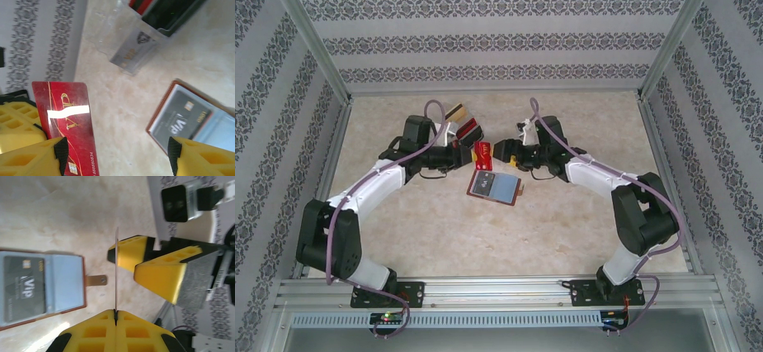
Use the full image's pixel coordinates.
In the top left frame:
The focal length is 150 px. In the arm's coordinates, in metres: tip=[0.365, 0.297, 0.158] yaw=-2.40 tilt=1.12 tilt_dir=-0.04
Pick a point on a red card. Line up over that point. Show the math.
Red card: at (66, 121)
Going straight down, the gripper lands at: (212, 134)
Error right in the picture ≈ -0.033 m
Error up in the picture ≈ 0.015 m
Picture right, in the arm's axes = (cos(yaw), sin(yaw)) = (cos(-2.40), sin(-2.40)) = (-0.737, -0.675)
Picture up, in the arm's axes = (-sin(yaw), cos(yaw)) = (0.675, -0.737)
Move = error right × picture right + error up × picture up = -0.033 × (-0.737, -0.675) + 0.015 × (0.675, -0.737) = (0.034, 0.011) m
Goal = tip + move = (0.365, 0.297) + (0.034, 0.011) = (0.399, 0.308) m
Length of the move = √(0.034² + 0.011²) = 0.036 m
Already lined up (within 0.02 m)? 0.036 ≥ 0.02, so no
